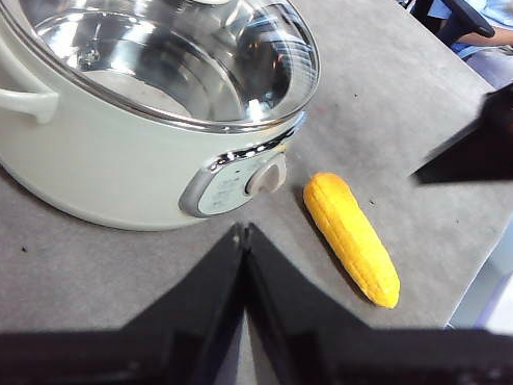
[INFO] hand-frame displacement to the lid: 0.096 m to the left; 0.006 m up; 0.324 m forward.
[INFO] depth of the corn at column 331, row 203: 0.447 m.
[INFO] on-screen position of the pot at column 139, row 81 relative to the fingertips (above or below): Above.
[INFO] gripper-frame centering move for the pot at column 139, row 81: 0.100 m to the left; 0.031 m down.
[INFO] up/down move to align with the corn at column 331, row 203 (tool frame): 0.137 m down.
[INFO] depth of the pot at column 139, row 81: 0.454 m.
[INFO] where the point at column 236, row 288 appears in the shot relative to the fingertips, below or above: Below.
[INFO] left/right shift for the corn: 0.084 m to the right.
